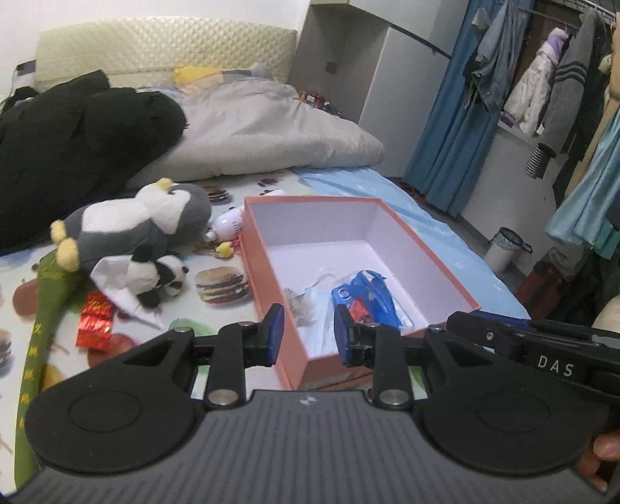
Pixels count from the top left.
> By how much does the camera's distance to the surface at x=360, y=344 exceed its distance to the surface at x=169, y=462? I need it in mm.
66
> From where this photo was taken, how far away is the surface at x=145, y=378? I need it in mm.
60
> From the camera, how far is the surface at x=209, y=348? I need it in mm.
90
